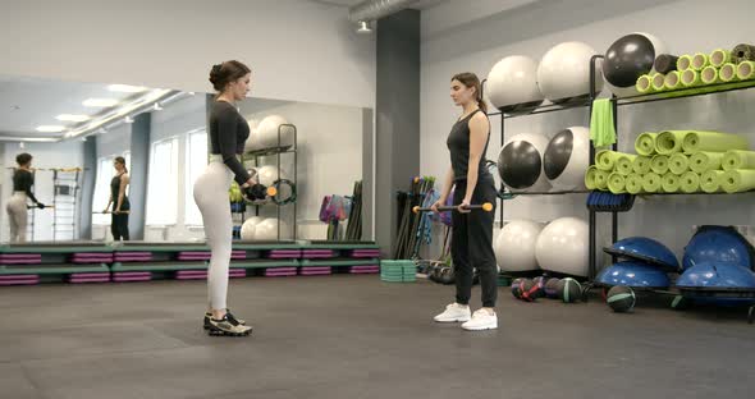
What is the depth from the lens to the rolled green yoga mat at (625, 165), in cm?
560.5
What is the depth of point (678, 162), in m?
5.180
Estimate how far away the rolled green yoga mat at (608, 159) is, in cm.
571.1
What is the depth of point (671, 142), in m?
5.297
